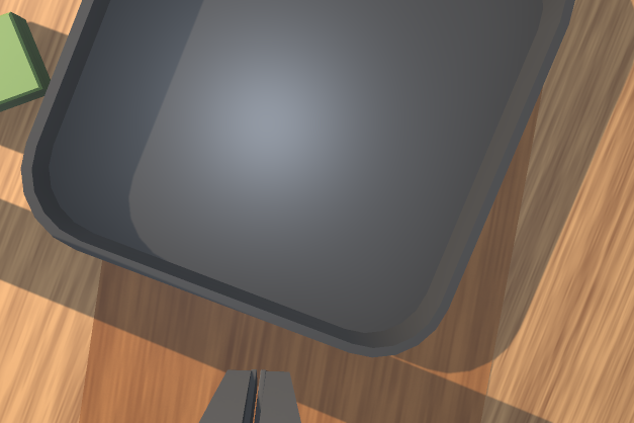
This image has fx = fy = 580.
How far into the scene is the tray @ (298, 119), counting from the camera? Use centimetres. ~34.5 cm
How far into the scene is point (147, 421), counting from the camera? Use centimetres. ~35.3 cm
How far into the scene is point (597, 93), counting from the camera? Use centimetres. ~36.3 cm
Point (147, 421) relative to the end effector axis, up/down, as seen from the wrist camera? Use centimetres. 18.0 cm down
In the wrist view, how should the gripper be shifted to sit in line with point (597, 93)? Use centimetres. 19.0 cm right and 0.2 cm up
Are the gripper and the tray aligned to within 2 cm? yep
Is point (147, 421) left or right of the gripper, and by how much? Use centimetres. 8.9 cm left
